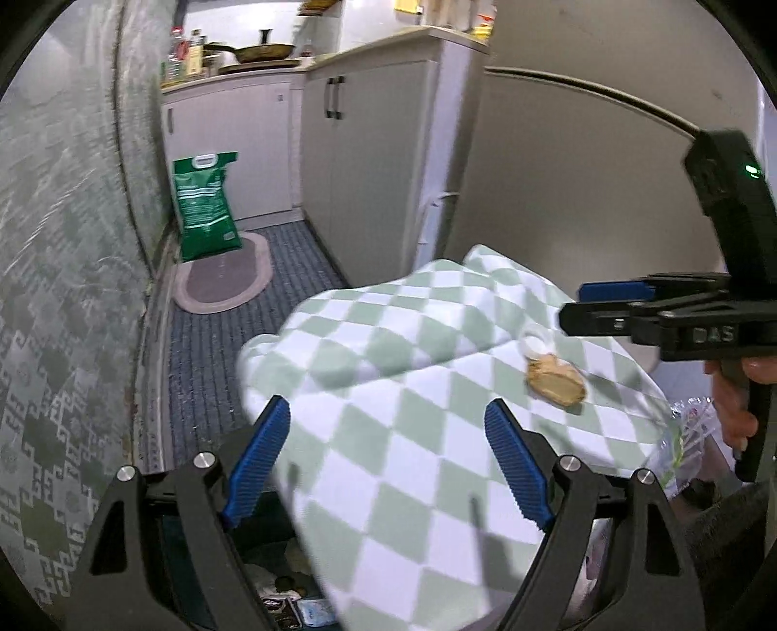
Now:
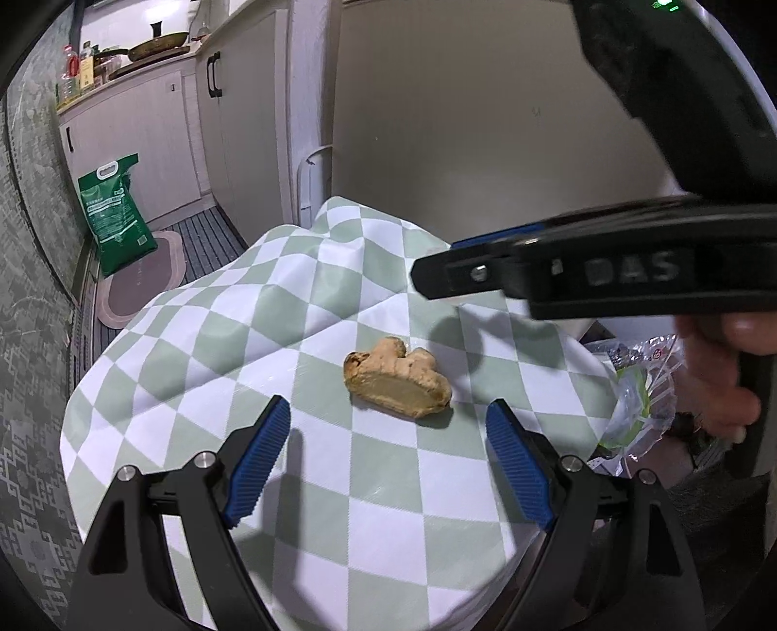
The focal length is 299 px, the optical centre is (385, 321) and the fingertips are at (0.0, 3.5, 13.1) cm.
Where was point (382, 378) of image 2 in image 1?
[554, 377]
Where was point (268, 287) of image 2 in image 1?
[468, 307]
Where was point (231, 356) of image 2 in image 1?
[446, 352]
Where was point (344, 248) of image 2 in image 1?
[512, 290]
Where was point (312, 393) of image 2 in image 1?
[504, 386]
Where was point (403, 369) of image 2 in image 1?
[567, 373]
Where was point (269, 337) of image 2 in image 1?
[473, 342]
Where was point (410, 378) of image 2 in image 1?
[571, 379]
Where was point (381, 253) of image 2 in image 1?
[533, 298]
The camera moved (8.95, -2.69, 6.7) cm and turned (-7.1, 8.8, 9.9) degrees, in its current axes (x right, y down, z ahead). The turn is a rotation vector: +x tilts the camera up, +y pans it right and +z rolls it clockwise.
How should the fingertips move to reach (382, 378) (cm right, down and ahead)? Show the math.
Match in image 1: (554, 377)
Lens distortion: too large to triangulate
Depth ≈ 12.6 cm
Right of the camera = (x − centre x) × depth ÷ focal length = (382 − 385) × 12.6 ÷ 299 = -0.1 cm
Down from the camera = (y − centre y) × depth ÷ focal length = (378 − 321) × 12.6 ÷ 299 = 2.4 cm
From the fingertips = (right, down, depth) − fingertips = (-0.1, 2.4, 12.6) − (0.0, 3.5, 13.1) = (-0.1, -1.1, -0.5) cm
Between the fingers? maybe
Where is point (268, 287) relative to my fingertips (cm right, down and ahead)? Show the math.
Match in image 1: (468, 307)
Lens distortion: small
Without the rotation = (468, 307) rotated by (7.1, -8.8, -9.9) degrees = (415, 260)
Disparity in x = 415 − 268 = 147 px
Pixels from centre = 415 − 385 = 30 px
Depth = (focal length × move right − pixels from centre × move ahead) ÷ disparity = (299 × 8.95 − 30 × 6.7) ÷ 147 = (2676.05 − 201) ÷ 147 = 2475.05 ÷ 147 = 16.8 cm
Right of the camera ≈ -7.0 cm
Down from the camera ≈ -2.0 cm
From the fingertips = (right, down, depth) − fingertips = (-7.0, -2.0, 16.8) − (0.0, 3.5, 13.1) = (-7.0, -5.5, 3.7) cm
Between the fingers? no
